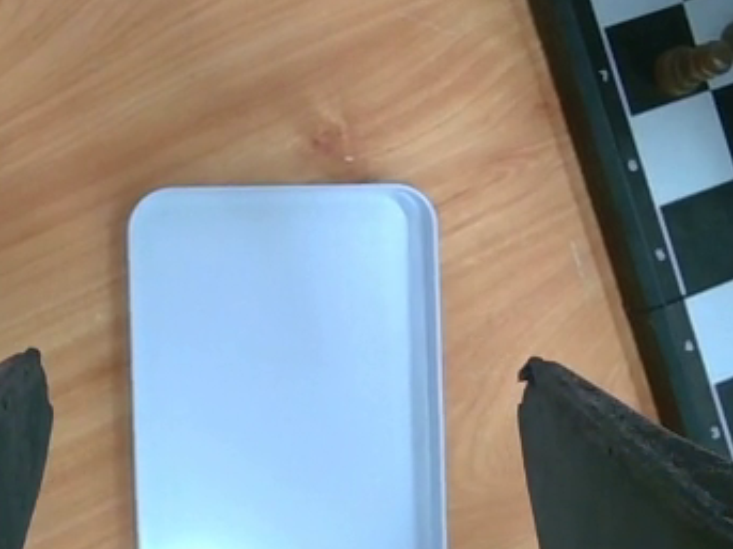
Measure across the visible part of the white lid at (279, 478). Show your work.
Real size ≈ 10.3 cm
Endpoints: (135, 482), (442, 474)
Size in pixels = √((442 − 135)² + (482 − 474)²) = 307 px
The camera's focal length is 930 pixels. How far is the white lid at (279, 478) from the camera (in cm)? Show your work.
Distance = focal length × real size ÷ size in pixels = 930 × 10.3 ÷ 307 = 31.2 cm
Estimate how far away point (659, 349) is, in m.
0.32
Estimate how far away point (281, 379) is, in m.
0.31
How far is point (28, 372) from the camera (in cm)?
13.6
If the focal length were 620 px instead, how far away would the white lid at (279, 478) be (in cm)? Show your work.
Distance = focal length × real size ÷ size in pixels = 620 × 10.3 ÷ 307 = 20.8 cm
